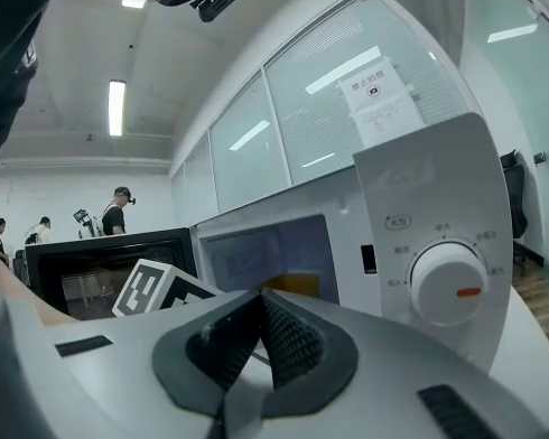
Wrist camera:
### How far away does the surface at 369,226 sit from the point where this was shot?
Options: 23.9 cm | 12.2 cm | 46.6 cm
12.2 cm

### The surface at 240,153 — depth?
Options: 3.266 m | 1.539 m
1.539 m

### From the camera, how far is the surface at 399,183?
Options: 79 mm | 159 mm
79 mm

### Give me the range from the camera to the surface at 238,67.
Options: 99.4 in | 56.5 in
56.5 in

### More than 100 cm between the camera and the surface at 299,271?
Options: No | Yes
No

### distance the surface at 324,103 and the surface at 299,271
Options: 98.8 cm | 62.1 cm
98.8 cm

